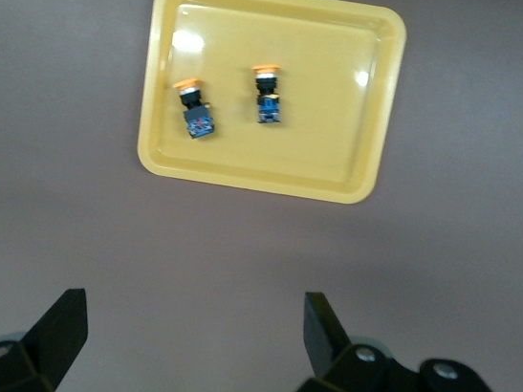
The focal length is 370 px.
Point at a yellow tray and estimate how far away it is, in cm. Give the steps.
Location: (337, 49)
Endpoints: (146, 72), (390, 109)
Size in the image = sqrt((390 - 146)^2 + (109 - 72)^2) = 247 px
Physical size ≈ 33.6 cm
Depth = focal length * physical size / size in the image = 370 * 33.6 / 247 = 50.3 cm
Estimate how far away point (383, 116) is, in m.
0.505
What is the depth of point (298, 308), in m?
0.570
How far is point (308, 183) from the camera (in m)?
0.533
